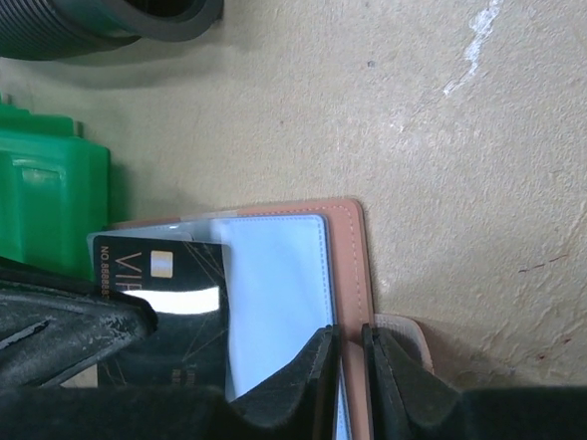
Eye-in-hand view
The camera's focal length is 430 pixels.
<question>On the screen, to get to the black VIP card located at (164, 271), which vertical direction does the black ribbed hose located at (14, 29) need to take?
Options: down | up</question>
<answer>down</answer>
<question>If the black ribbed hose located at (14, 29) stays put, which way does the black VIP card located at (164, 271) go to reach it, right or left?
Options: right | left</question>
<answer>left</answer>
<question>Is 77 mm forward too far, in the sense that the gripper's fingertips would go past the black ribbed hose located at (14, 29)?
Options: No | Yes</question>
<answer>No</answer>
